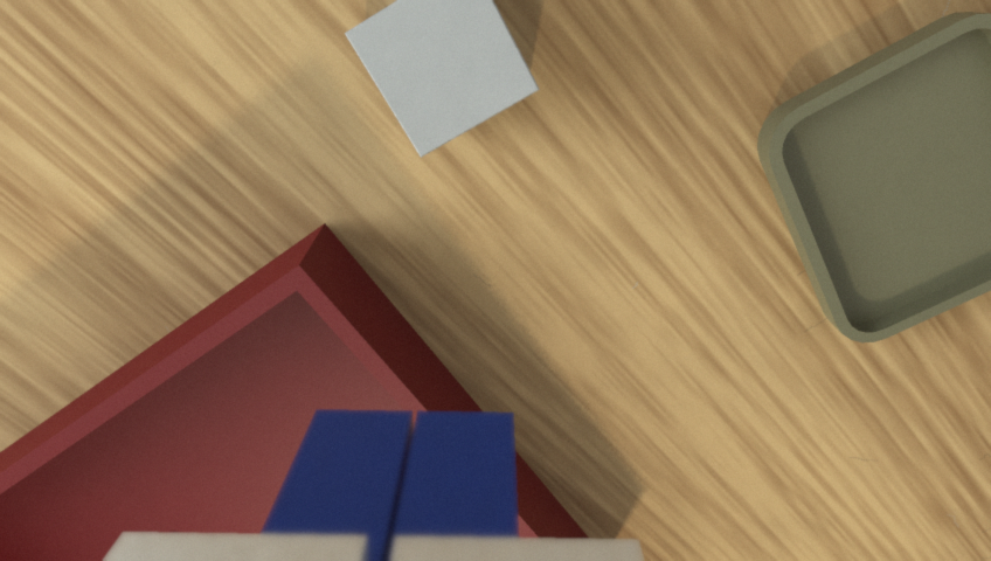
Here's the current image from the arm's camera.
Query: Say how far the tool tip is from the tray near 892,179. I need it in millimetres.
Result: That's about 207 millimetres.
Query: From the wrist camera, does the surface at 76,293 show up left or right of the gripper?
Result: I'd say left.
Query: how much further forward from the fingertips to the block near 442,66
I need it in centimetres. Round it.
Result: Looks like 11 centimetres.
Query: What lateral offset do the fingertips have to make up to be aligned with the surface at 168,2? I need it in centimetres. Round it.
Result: 9 centimetres left, approximately.
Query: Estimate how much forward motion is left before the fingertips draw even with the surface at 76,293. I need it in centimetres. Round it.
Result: About 15 centimetres.
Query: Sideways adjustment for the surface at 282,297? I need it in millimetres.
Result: About 53 millimetres left, I think.
